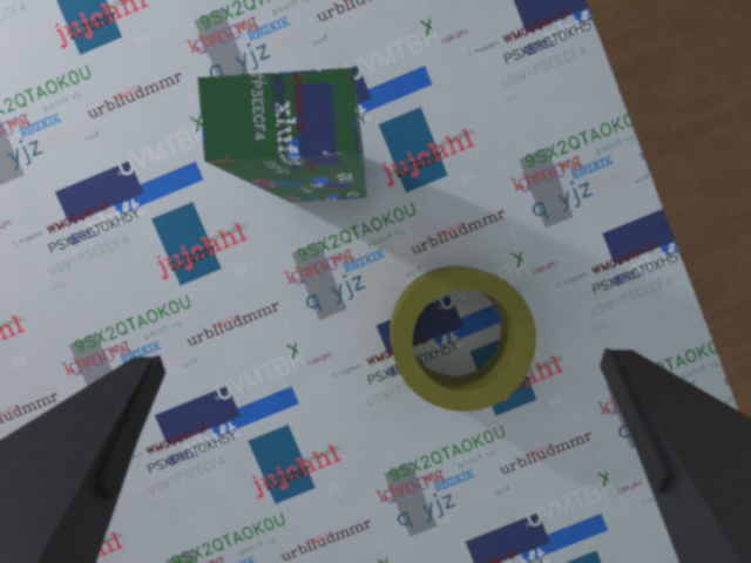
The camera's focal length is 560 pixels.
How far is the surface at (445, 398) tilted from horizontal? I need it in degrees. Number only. 0
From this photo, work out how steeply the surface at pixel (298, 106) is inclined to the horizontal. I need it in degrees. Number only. 0
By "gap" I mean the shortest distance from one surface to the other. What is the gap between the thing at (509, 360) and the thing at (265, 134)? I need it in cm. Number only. 7.7
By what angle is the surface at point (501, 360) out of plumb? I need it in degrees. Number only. 0
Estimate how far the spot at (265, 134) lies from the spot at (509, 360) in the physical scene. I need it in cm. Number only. 26.7
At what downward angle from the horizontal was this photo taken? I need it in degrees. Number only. 86
